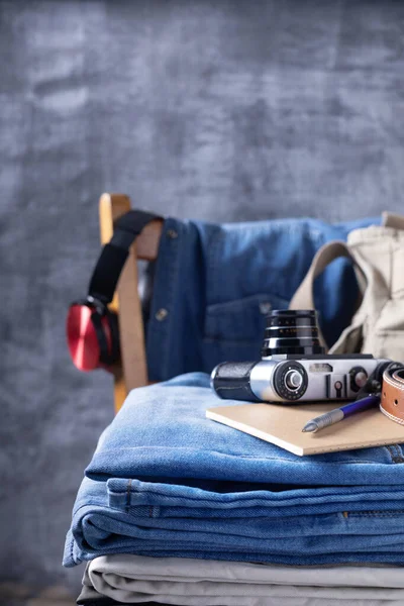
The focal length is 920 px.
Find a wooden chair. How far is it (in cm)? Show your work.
Location: (129, 296)
Edge pixels: (121, 405), (123, 195)
Size in the image = √((123 - 121)² + (405 - 195)²) = 210 px
Physical size ≈ 21.8 cm
Distance from the camera = focal length × physical size / size in the image = 920 × 21.8 / 210 = 95.5 cm
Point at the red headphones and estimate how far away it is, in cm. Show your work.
Location: (102, 287)
Edge pixels: (80, 370), (130, 210)
Size in the image = √((130 - 80)² + (370 - 210)²) = 168 px
Physical size ≈ 17.1 cm
Distance from the camera = focal length × physical size / size in the image = 920 × 17.1 / 168 = 93.6 cm
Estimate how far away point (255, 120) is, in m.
1.312
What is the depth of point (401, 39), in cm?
129.7
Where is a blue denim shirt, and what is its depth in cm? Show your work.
Location: (237, 289)
Edge pixels: (146, 329), (377, 222)
Size in the image = √((377 - 146)² + (329 - 222)²) = 255 px
Physical size ≈ 27.4 cm
Distance from the camera = focal length × physical size / size in the image = 920 × 27.4 / 255 = 98.9 cm
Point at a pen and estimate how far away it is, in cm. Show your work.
Location: (340, 413)
Edge pixels: (302, 430), (379, 397)
Size in the image = √((379 - 302)² + (430 - 397)²) = 84 px
Physical size ≈ 6.0 cm
Distance from the camera = focal length × physical size / size in the image = 920 × 6.0 / 84 = 65.7 cm
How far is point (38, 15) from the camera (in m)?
1.320
